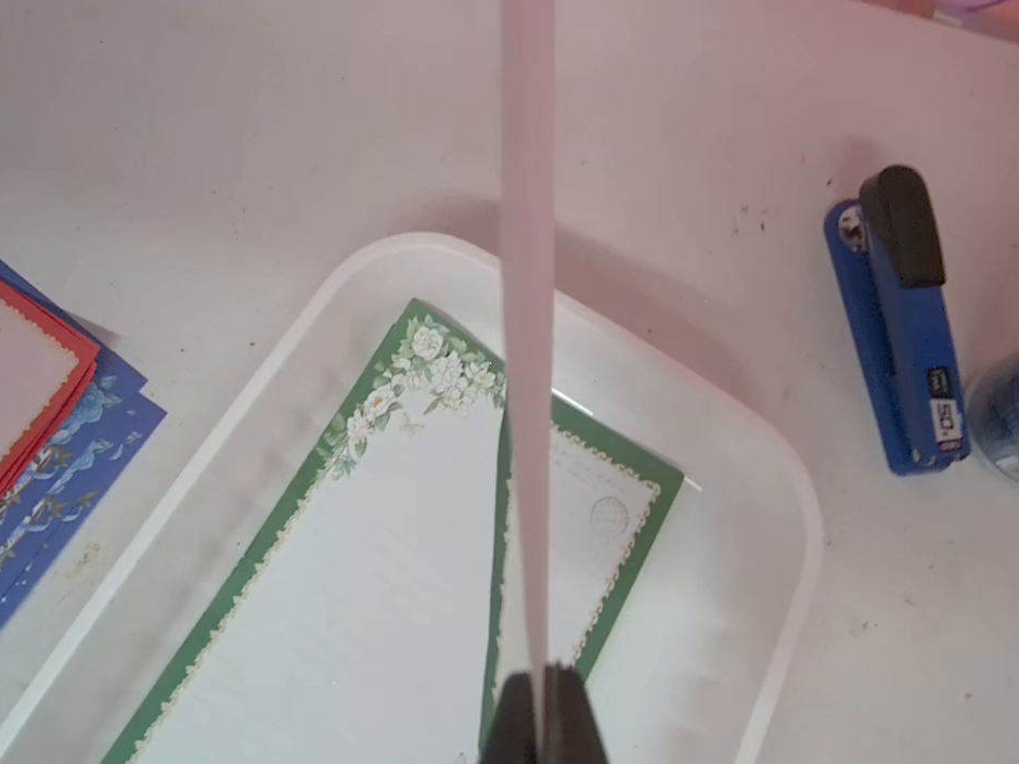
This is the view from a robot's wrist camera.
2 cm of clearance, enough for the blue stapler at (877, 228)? no
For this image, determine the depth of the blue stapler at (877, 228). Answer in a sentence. The estimated depth of the blue stapler at (877, 228) from the camera is 41 cm.
